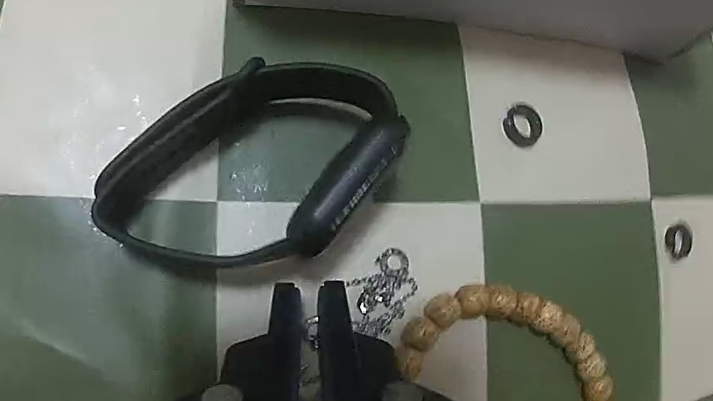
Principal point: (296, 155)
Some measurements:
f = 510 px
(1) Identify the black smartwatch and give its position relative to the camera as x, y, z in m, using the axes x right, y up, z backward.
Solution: [-0.018, 0.016, -0.128]
